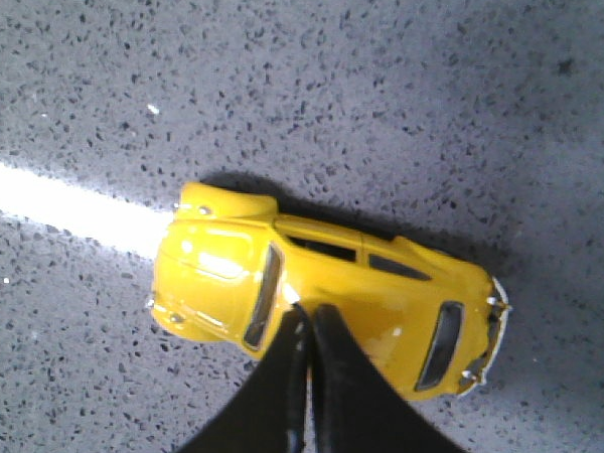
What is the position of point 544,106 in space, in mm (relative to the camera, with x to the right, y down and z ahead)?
(77, -38, 155)

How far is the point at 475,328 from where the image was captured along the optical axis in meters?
0.139

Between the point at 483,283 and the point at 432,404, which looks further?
the point at 432,404

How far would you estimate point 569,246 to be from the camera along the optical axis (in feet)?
0.527

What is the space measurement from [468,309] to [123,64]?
131 mm

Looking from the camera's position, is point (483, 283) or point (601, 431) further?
point (601, 431)

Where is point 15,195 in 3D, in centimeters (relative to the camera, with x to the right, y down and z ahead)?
(-9.6, -1.0, 16.8)

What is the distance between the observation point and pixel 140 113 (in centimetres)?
16.2

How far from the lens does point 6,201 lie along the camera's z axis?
16.9 cm

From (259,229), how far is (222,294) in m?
0.021

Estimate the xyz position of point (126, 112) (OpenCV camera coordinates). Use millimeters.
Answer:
(-57, -37, 162)

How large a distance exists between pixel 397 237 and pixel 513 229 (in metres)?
0.041

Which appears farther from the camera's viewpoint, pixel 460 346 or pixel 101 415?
pixel 101 415

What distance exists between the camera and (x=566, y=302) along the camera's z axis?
6.43 inches

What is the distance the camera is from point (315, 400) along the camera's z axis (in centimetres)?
10.1

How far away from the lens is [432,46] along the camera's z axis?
0.154 metres

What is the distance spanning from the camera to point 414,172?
160 millimetres

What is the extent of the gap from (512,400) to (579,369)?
0.024 meters

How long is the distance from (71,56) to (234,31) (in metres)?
0.053

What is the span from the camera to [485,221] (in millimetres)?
161

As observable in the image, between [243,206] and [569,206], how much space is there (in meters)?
0.105
